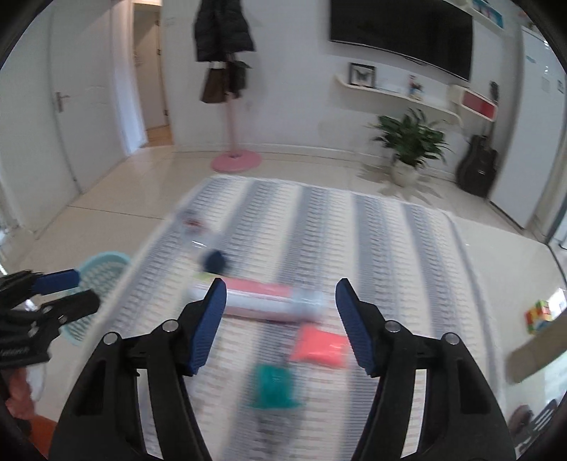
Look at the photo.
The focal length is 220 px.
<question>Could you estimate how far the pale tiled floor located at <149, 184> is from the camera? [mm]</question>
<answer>The pale tiled floor located at <149, 184> sits about 1334 millimeters away.</answer>
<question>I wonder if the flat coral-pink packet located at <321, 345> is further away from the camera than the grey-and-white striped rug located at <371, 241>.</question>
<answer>No.</answer>
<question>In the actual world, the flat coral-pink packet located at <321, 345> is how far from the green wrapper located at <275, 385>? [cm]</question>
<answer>Somewhere around 7.0 centimeters.</answer>
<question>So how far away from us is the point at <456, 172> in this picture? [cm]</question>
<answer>That's 137.2 centimeters.</answer>
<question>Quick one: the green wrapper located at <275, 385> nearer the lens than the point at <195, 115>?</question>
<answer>Yes.</answer>
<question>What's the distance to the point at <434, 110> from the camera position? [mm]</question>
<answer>Somewhere near 1129 millimeters.</answer>
